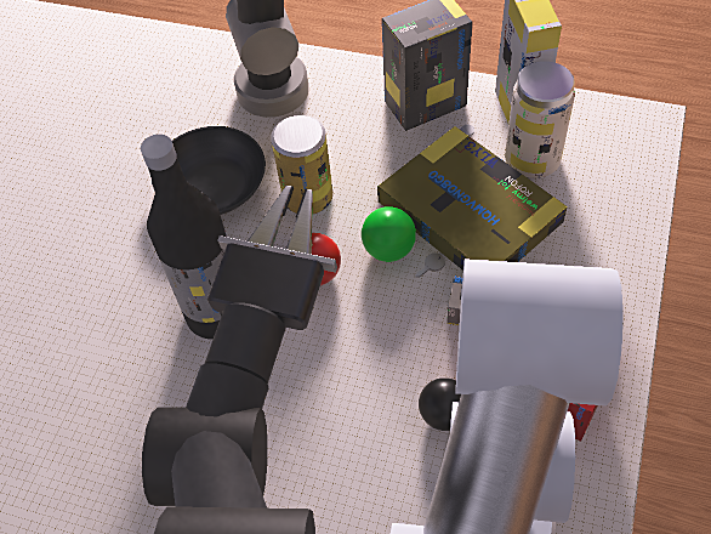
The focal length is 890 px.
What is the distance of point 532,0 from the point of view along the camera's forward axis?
42.24 inches

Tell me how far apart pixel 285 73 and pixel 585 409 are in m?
0.611

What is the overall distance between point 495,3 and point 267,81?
4.875 feet

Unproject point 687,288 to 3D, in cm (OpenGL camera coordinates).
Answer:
(73.2, -4.7, -197.4)

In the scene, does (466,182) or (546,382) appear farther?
(466,182)

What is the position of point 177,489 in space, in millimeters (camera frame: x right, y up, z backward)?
(-127, -159, -633)

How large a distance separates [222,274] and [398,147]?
1.581 ft

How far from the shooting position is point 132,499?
3.116ft

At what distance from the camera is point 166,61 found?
1.318m

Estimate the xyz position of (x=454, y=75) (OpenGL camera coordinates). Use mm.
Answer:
(130, 251, -1173)

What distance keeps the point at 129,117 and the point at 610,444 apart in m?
0.779

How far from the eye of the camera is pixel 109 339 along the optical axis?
1.061 metres

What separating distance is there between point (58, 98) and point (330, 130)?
40.4 centimetres

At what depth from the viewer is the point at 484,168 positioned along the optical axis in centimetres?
113.0

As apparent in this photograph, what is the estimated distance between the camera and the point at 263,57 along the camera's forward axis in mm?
1158

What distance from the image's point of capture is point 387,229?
1.049 meters

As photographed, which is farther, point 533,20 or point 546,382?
point 533,20

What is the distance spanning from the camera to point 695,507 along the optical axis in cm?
170.7

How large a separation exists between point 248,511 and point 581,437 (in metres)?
0.524

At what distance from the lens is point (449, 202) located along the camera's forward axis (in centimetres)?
110.4
